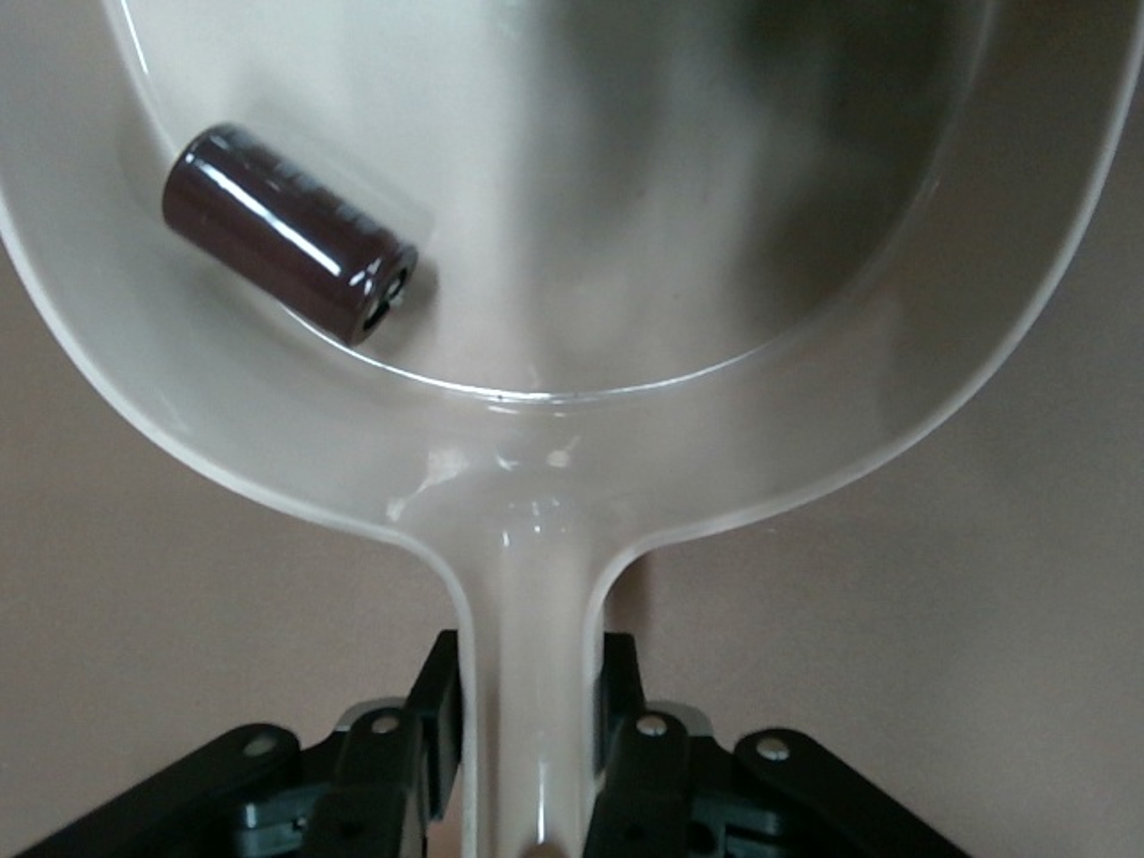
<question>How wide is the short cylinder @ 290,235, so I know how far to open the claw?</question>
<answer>about 2.8cm</answer>
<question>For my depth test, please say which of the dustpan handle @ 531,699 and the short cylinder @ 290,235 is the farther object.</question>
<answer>the short cylinder</answer>
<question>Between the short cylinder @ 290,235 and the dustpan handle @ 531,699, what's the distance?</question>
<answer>about 11.6cm</answer>
